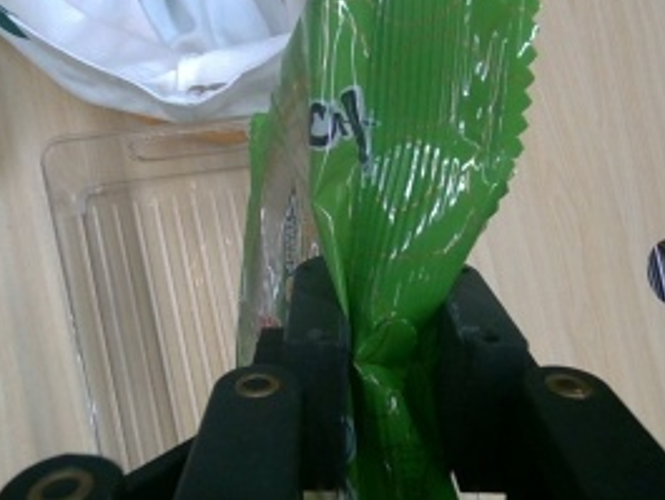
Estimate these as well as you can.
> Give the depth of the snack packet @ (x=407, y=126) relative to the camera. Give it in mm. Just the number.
86
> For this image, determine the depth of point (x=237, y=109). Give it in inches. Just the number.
9.3
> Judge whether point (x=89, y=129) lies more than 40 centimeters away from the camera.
Nope
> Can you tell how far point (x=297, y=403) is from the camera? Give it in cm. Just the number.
6.8
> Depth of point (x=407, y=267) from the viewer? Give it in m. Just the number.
0.087
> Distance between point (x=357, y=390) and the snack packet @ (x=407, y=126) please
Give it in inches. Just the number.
1.7
